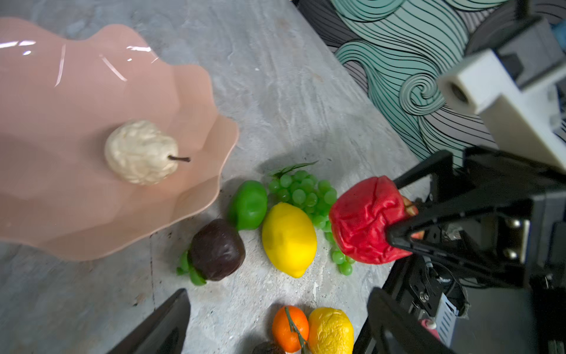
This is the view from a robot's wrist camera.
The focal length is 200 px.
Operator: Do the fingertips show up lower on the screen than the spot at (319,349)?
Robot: no
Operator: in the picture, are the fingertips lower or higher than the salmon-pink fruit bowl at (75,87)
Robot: lower
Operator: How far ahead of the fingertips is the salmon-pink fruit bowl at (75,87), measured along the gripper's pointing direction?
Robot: 19.5cm
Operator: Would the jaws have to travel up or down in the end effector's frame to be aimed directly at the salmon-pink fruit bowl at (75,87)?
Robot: up
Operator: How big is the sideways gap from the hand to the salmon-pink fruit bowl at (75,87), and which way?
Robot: left: 23.4cm
